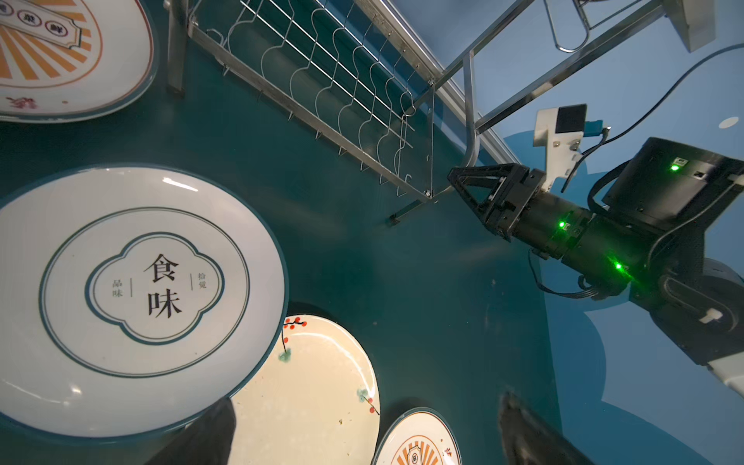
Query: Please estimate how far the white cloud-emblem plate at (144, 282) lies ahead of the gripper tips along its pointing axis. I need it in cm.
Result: 11.8cm forward.
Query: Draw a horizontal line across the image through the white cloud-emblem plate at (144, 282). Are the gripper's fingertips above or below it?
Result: In the image, the gripper's fingertips are below the white cloud-emblem plate at (144, 282).
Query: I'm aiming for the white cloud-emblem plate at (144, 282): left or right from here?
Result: That's left.
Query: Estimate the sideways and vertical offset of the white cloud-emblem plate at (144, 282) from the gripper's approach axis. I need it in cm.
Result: Shift 17.5cm left and 2.2cm down.
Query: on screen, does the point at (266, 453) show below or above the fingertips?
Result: In the 2D image, the point at (266, 453) is below the fingertips.
